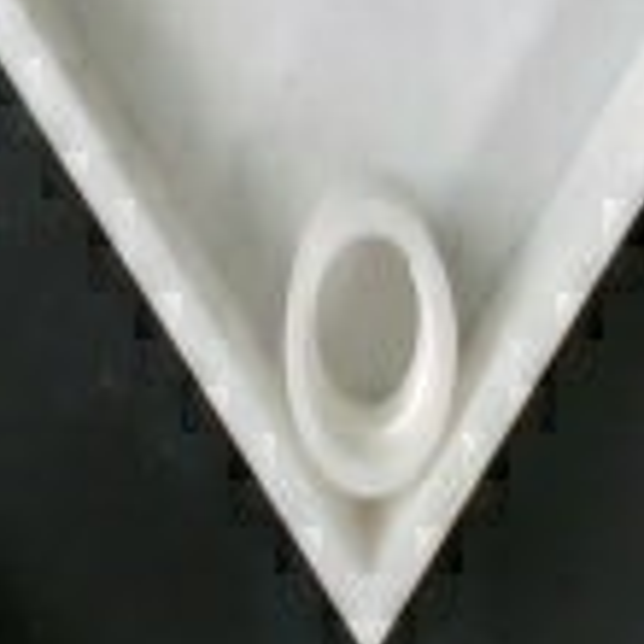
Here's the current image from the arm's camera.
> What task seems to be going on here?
No task is clearly under way, as the photo only shows a close view of a white part with a ring near its pointed end.
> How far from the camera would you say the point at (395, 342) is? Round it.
Somewhere near 20 cm.
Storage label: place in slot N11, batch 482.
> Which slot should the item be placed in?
It should be placed in slot N11.
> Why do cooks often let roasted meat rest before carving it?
Resting helps the meat hold on to more of its juices when it is cut.
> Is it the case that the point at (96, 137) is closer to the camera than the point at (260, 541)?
yes
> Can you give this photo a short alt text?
A white, raised-edged shape narrows to a point around an oval ring, against a dark background.
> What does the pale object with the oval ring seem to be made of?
It looks like it is made of smooth white plastic.
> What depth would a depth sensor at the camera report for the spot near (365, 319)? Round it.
Around 20 cm.
